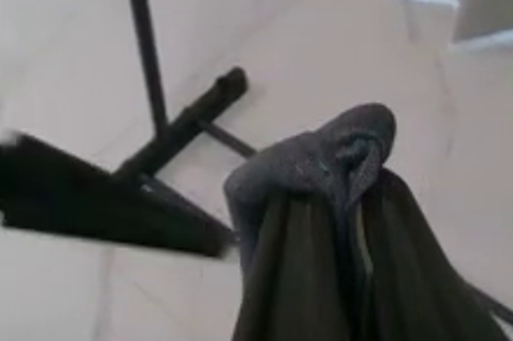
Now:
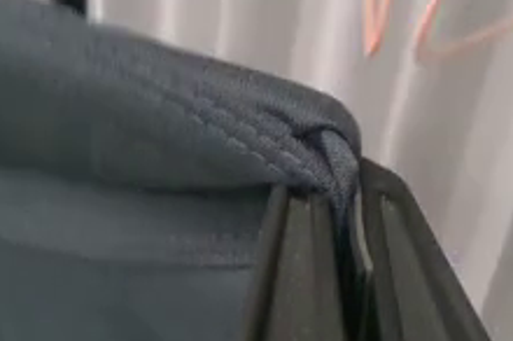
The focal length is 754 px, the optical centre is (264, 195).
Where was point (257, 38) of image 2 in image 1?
out of view
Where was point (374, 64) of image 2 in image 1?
out of view
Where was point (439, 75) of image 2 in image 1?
out of view
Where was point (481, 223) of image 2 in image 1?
out of view
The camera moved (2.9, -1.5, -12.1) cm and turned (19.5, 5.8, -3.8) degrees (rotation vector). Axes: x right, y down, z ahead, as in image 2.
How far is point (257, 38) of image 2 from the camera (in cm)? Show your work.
Same point in image 1: out of view, so can't triangulate
Depth by eye ≈ 150.2 cm
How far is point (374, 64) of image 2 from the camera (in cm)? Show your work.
Same point in image 1: out of view, so can't triangulate
Depth by eye ≈ 138.0 cm
